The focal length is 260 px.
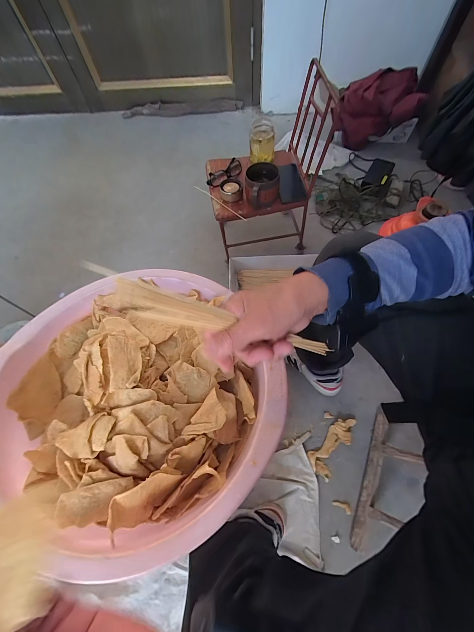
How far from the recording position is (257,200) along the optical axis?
0.689 meters

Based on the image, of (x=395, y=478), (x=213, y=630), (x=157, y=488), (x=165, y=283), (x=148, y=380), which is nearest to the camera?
(x=213, y=630)

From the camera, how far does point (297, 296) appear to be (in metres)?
0.256

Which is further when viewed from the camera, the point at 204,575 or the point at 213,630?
the point at 204,575

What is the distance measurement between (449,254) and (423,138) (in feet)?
2.631

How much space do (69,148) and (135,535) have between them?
1560 millimetres

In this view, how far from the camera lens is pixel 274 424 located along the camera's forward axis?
0.312 m

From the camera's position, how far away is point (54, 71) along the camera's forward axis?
1.241m

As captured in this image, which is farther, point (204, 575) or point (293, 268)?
point (293, 268)

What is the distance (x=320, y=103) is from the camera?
40.27 inches

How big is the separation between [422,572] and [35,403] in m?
0.521

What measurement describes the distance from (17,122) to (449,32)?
6.727ft

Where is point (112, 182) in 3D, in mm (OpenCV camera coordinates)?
(-542, -581, 1108)

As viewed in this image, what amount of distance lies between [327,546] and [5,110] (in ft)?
7.819

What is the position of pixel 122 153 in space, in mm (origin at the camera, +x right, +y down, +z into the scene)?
(-530, -757, 1184)

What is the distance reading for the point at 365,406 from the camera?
72.8 cm

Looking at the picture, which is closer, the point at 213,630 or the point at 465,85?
the point at 213,630

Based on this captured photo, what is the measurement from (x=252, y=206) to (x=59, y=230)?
2.892 feet

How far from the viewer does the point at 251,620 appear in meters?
0.151

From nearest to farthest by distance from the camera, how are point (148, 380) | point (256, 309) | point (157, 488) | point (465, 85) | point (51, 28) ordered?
point (256, 309) < point (157, 488) < point (148, 380) < point (465, 85) < point (51, 28)

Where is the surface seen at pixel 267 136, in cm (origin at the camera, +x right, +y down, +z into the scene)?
(8.1, -46.8, 66.4)

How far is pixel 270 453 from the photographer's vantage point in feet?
0.985

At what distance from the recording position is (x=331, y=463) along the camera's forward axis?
666 millimetres
